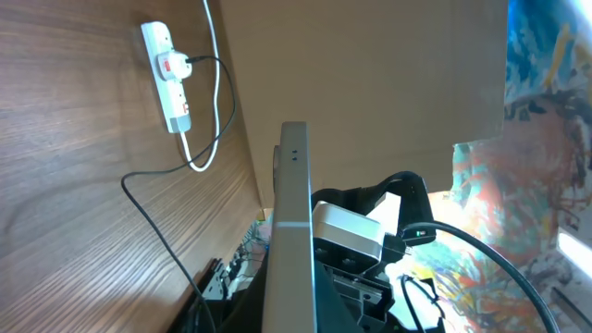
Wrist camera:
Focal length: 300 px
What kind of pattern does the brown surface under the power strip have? A wood grain pattern
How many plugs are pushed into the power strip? There is one plug in the power strip.
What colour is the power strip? White
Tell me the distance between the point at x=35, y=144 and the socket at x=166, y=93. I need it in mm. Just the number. 257
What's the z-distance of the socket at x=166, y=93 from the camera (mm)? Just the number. 562
